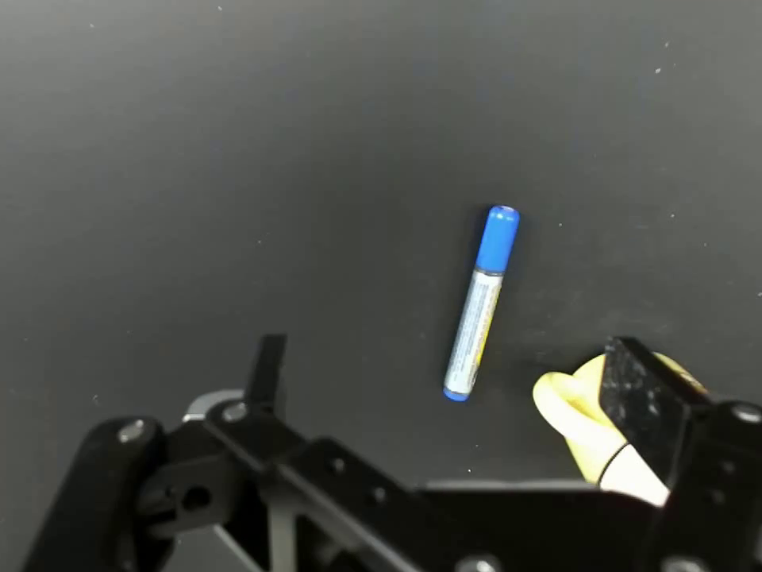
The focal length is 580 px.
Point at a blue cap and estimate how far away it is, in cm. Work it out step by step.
Position in the image: (504, 217)
Endpoints: (489, 272), (506, 207)
Span in pixels = √((506 - 489)² + (272 - 207)²) = 67 px
True span ≈ 4.0 cm
Distance = focal length × true span / span in pixels = 580 × 4.0 / 67 = 34.6 cm
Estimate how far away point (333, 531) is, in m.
0.08
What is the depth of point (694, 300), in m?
0.37
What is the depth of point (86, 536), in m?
0.08
